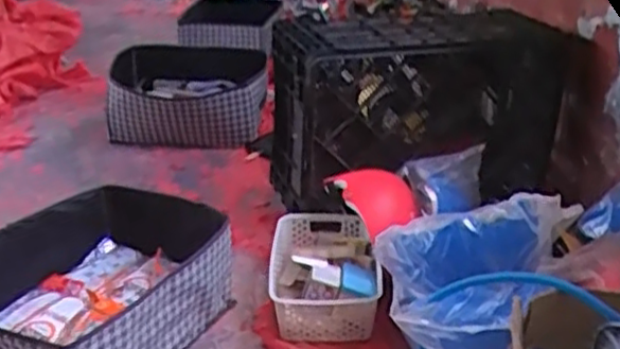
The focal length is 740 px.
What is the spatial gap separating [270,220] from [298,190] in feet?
0.552

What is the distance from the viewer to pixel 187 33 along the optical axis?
2.324 m

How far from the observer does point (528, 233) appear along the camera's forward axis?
3.454 feet

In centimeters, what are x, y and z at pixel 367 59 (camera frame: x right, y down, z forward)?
(11.2, -22.5, 144.6)

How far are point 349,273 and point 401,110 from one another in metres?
0.435

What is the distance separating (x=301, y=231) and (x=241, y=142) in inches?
22.10

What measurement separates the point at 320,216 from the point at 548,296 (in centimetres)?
61.7

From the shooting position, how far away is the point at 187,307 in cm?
119.0

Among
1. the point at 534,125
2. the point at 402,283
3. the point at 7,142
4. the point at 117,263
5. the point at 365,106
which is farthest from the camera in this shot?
the point at 7,142

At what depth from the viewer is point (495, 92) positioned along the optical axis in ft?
5.426

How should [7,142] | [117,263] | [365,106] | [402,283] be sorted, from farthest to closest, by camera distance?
1. [7,142]
2. [365,106]
3. [117,263]
4. [402,283]

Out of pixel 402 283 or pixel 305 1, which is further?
pixel 305 1

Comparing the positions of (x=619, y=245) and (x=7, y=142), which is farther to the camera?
(x=7, y=142)

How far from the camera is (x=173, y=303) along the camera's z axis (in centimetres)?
114.3

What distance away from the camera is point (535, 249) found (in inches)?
42.07

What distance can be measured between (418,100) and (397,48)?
0.203 meters

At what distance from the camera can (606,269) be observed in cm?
107.1

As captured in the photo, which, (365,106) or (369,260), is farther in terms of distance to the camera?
(365,106)

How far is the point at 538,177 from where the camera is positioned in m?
1.713

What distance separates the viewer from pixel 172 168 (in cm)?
182.4

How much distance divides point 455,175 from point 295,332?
16.66 inches

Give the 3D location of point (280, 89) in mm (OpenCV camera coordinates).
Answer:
(-62, -177, 1531)

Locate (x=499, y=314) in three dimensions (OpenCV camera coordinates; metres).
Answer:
(0.268, 0.197, 1.048)
